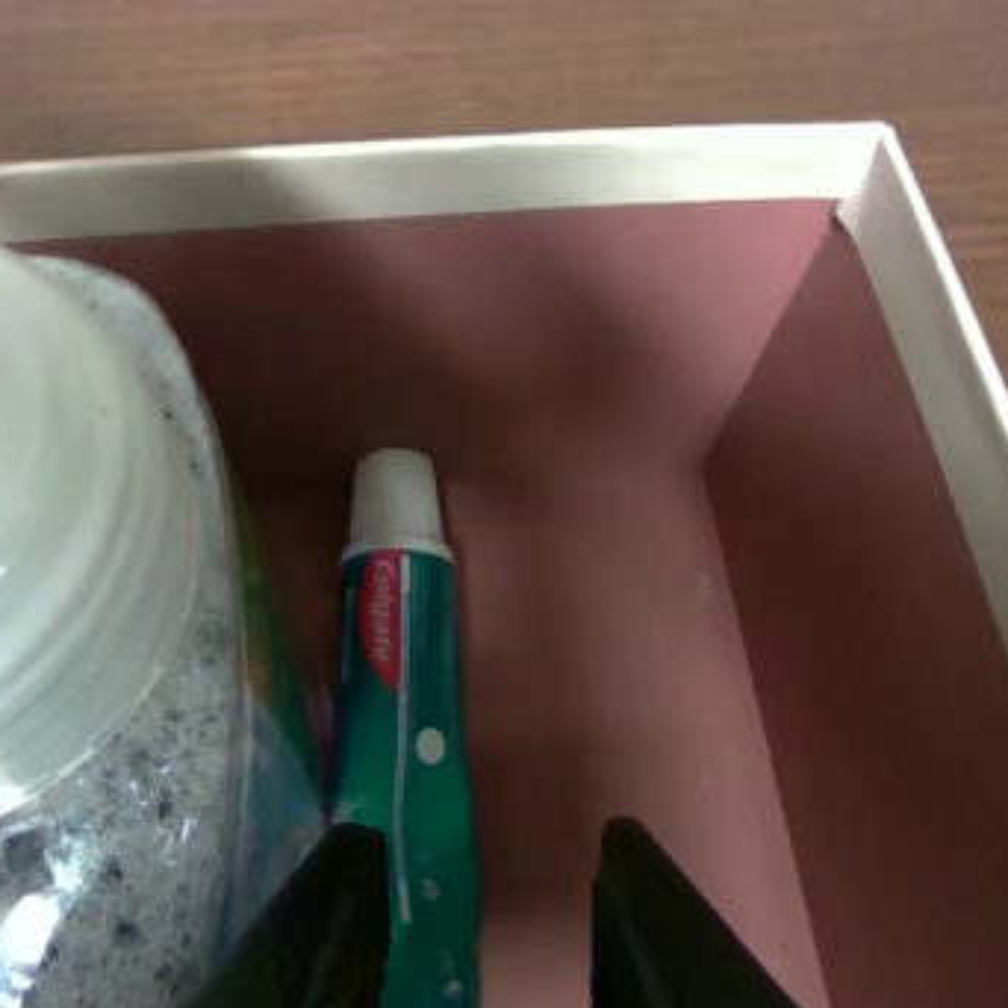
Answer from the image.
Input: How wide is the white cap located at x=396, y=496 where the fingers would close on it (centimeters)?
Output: 1.6 centimeters
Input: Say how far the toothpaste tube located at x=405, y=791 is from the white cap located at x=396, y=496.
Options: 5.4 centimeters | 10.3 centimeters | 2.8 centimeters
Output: 5.4 centimeters
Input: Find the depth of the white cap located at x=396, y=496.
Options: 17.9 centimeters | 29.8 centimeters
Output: 17.9 centimeters
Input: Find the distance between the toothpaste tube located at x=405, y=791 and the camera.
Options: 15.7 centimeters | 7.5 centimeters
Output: 15.7 centimeters
